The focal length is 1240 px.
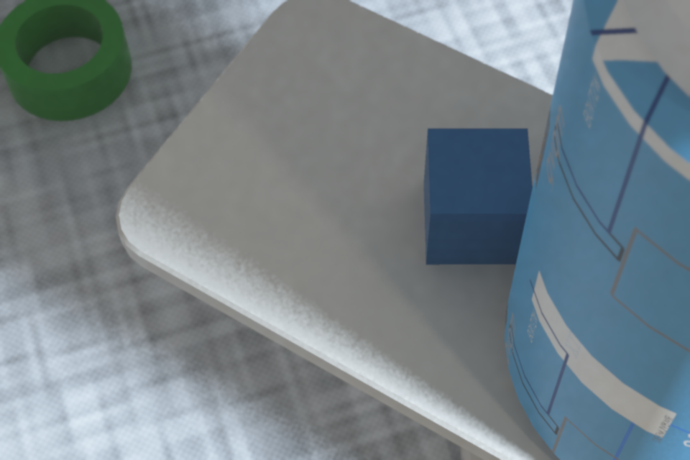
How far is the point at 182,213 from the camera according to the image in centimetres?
32.5

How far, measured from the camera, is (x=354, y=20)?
357mm

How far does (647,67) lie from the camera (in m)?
0.179

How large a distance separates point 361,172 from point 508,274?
1.91 inches

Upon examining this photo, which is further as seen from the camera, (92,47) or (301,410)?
(92,47)

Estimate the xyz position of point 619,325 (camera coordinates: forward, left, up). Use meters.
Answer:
(0.221, -0.049, -0.017)

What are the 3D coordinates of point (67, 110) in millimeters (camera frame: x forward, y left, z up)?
(452, 101, 44)

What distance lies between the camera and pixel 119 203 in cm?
32.8

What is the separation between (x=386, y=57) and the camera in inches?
13.79

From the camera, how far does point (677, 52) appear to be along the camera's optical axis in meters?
0.169

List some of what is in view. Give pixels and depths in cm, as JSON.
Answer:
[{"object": "block", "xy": [476, 195], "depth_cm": 29.7}]

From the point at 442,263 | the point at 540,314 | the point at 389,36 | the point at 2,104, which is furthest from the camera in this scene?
the point at 2,104

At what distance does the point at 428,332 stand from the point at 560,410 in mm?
50

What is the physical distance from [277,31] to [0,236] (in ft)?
0.461

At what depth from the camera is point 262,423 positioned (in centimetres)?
39.7

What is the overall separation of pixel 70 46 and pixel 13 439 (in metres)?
0.159

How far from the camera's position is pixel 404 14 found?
18.93 inches

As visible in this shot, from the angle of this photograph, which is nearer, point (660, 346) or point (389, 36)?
point (660, 346)
